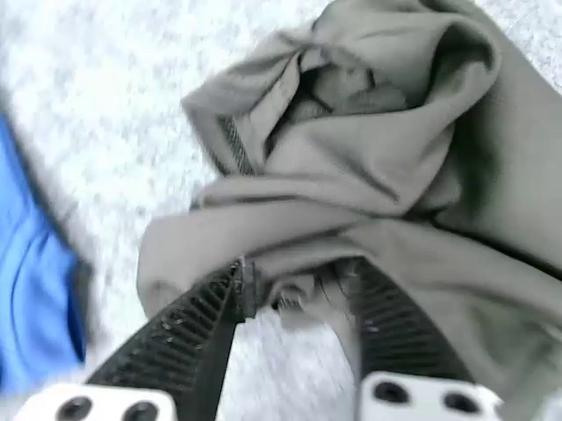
Query: Is the gap between the camera and pixel column 159, row 99 smaller than 3.5 in? Format: JSON
Result: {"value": false}
Query: Judging from the image, how far is pixel column 54, row 314 from pixel column 257, row 17 in inches? Format: JSON
Result: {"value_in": 6}
Query: does the camera sit more than 3 in from pixel column 54, row 314
Format: JSON
Result: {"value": true}
Query: Camera distance of pixel column 28, row 243 in inches? Format: JSON
Result: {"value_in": 6}
Query: how far between pixel column 42, row 146 and pixel column 159, row 99
(in inches) Format: JSON
Result: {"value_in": 2}
Query: Distance between pixel column 44, row 181 and pixel column 91, row 352 please
(in inches) Format: JSON
Result: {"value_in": 3}
Query: How far is pixel column 42, row 146 from where the picture was taken in inches? Format: JSON
Result: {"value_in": 7}
Query: How far into the scene is pixel column 257, row 17, counting from the camera in inches? Format: JSON
Result: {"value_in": 7}
